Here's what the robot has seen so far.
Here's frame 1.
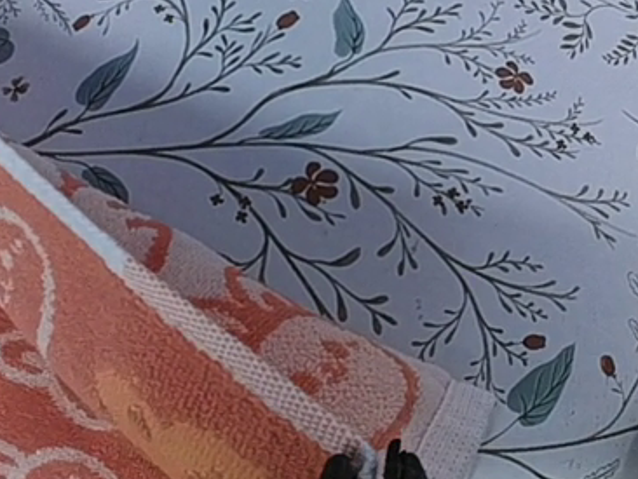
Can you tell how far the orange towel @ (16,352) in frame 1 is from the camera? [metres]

0.179 m

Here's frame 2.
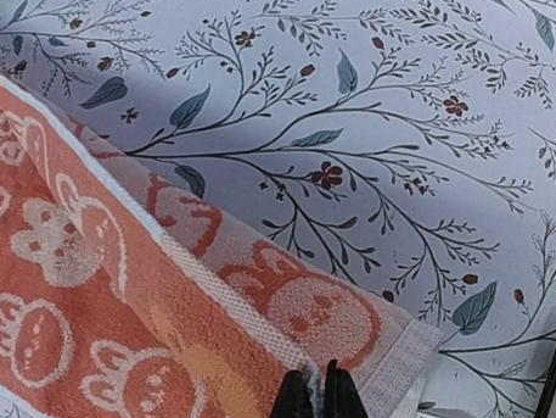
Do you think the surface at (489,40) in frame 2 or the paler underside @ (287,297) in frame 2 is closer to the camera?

The paler underside @ (287,297) in frame 2

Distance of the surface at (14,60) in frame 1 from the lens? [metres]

0.212 m

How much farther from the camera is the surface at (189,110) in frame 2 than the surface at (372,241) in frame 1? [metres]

0.035 m

